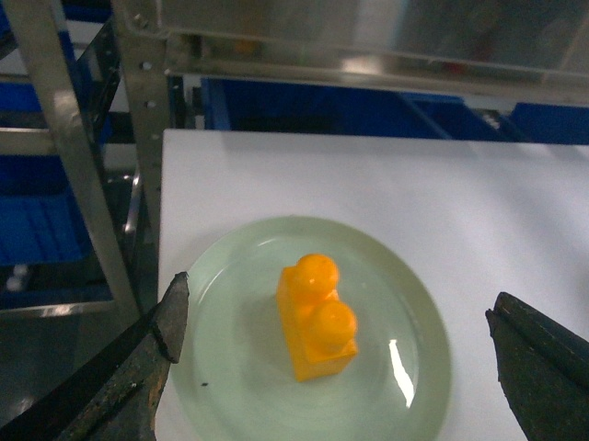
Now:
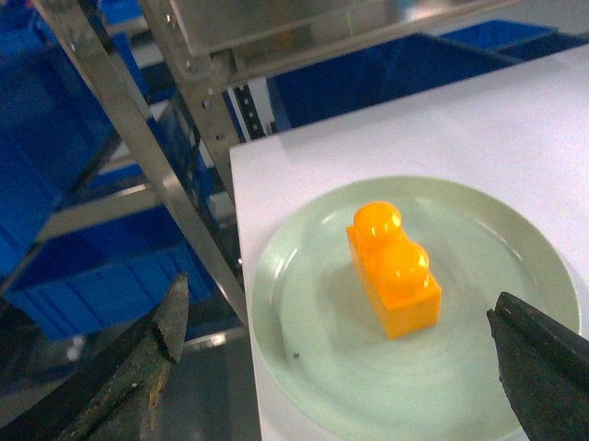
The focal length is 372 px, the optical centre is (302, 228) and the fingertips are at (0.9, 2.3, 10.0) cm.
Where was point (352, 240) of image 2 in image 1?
[286, 280]
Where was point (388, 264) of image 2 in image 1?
[320, 320]
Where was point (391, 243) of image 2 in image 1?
[325, 298]
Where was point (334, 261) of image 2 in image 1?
[257, 289]
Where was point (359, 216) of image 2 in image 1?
[302, 264]
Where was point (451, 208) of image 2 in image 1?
[372, 263]
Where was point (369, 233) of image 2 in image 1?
[306, 283]
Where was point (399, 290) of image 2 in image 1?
[324, 347]
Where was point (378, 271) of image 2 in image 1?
[307, 323]
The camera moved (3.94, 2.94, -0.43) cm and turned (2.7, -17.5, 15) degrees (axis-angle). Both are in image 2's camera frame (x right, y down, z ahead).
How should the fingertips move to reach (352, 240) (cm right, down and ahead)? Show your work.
In image 1: (286, 280)
Lens distortion: small
Without the rotation = (286, 280) rotated by (-2.7, 17.5, -15) degrees = (418, 288)
Shift in x = 418 - 352 = 66 px
Pixels from centre = 418 - 302 = 116 px
Depth = (focal length * move right - pixels from centre * move ahead) / shift = (372 * 3.94 - 116 * (-0.43)) / 66 = (1465.68 - (-49.88)) / 66 = 1515.56 / 66 = 23.0 cm
Right of the camera = (x - centre x) * depth / focal length = (352 - 302) * 23.0 / 372 = 3.1 cm
Down from the camera = (y - centre y) * depth / focal length = (240 - 228) * 23.0 / 372 = 0.7 cm
Offset = (right, down, depth) - fingertips = (3.1, 0.7, 23.0) - (0.9, 2.3, 10.0) = (2.2, -1.6, 13.0) cm
Would the fingertips close on that exact spot? no
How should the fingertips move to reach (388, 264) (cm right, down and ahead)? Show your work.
In image 1: (320, 320)
Lens distortion: small
Without the rotation = (320, 320) rotated by (-2.7, 17.5, -15) degrees = (468, 322)
Shift in x = 468 - 388 = 80 px
Pixels from centre = 468 - 302 = 166 px
Depth = (focal length * move right - pixels from centre * move ahead) / shift = (372 * 3.94 - 166 * (-0.43)) / 80 = (1465.68 - (-71.38)) / 80 = 1537.06 / 80 = 19.2 cm
Right of the camera = (x - centre x) * depth / focal length = (388 - 302) * 19.2 / 372 = 4.4 cm
Down from the camera = (y - centre y) * depth / focal length = (264 - 228) * 19.2 / 372 = 1.9 cm
Offset = (right, down, depth) - fingertips = (4.4, 1.9, 19.2) - (0.9, 2.3, 10.0) = (3.5, -0.4, 9.2) cm
Would the fingertips close on that exact spot? no
